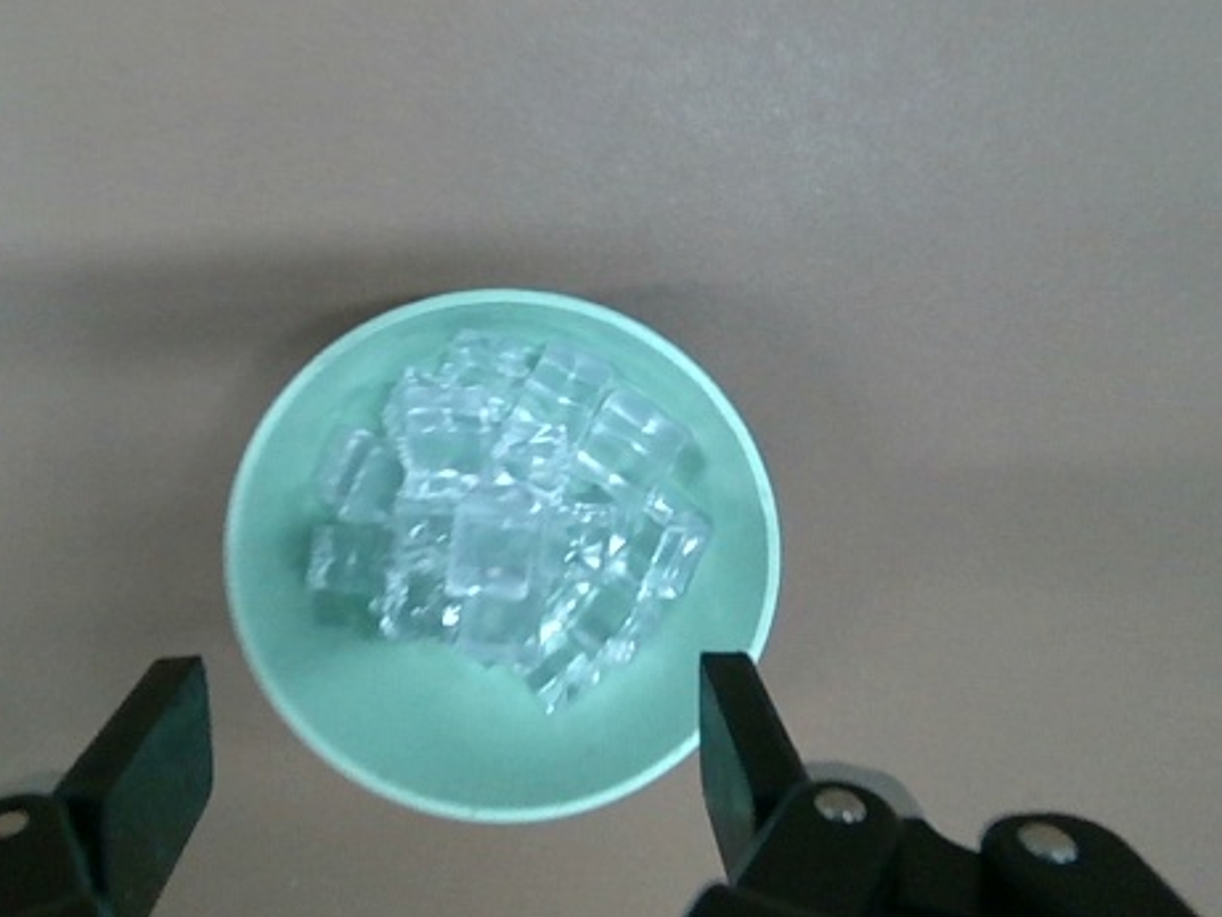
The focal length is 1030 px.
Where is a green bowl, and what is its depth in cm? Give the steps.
Position in the image: (446, 735)
Edge pixels: (345, 774), (652, 333)
Apparent size = √((652 − 345)² + (774 − 333)²) = 537 px
Physical size ≈ 13.5 cm
Distance = focal length × physical size ÷ apparent size = 1030 × 13.5 ÷ 537 = 25.9 cm
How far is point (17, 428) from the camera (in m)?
0.301
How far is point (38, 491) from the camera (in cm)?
30.3
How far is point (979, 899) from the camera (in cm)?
10.0
